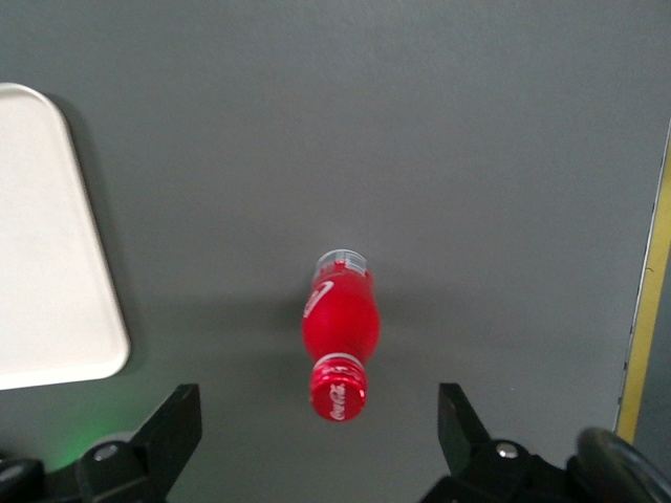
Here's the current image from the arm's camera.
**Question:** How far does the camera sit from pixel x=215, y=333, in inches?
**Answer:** about 15.0 inches

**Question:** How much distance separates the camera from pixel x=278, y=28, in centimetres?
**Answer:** about 31.6 centimetres

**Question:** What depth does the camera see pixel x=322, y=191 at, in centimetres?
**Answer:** about 34.9 centimetres

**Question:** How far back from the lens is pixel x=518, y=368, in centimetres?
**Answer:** about 39.3 centimetres

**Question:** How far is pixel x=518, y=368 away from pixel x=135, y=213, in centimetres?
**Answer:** about 38.6 centimetres

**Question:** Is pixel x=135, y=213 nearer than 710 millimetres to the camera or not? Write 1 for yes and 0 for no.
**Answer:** 1

